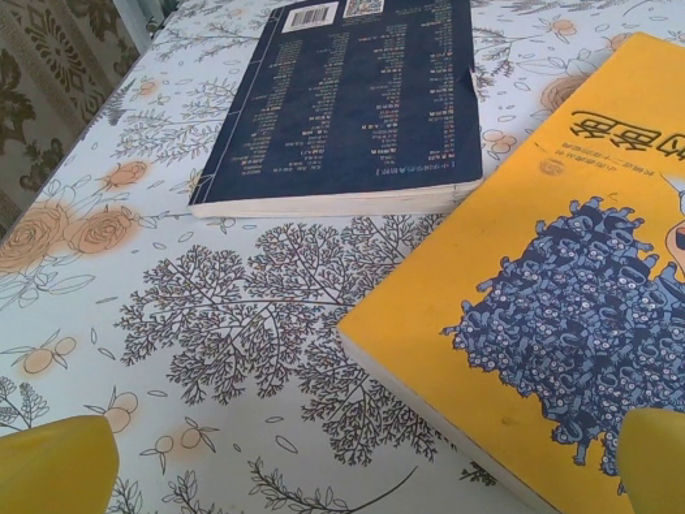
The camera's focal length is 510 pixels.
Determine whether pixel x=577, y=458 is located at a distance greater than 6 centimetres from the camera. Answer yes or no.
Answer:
yes
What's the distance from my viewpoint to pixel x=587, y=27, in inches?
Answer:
11.2 inches
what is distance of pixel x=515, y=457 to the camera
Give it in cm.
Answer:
13.6 centimetres
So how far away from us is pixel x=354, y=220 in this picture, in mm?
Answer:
220 millimetres
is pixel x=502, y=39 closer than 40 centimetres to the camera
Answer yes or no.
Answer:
yes
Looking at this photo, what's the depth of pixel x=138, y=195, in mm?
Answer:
255 millimetres
